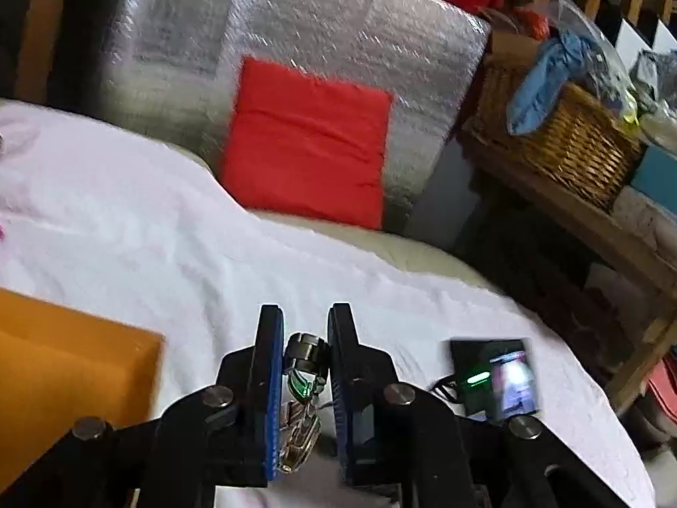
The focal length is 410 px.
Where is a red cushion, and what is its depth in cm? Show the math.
Location: (313, 138)
Edges: (228, 128), (384, 161)
Size in the image = √((384 − 228)² + (161 − 128)²) = 159 px
True size ≈ 39.1 cm
Depth = focal length × true size ÷ size in the image = 410 × 39.1 ÷ 159 = 100.8 cm
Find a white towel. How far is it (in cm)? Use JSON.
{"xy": [165, 232], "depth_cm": 58.2}
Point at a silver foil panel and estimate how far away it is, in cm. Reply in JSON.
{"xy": [299, 17], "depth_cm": 96.5}
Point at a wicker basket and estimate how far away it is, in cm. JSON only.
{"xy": [562, 138], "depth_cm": 73.0}
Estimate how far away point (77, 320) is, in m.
0.30
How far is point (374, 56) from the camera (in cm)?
102.5
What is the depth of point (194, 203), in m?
0.64
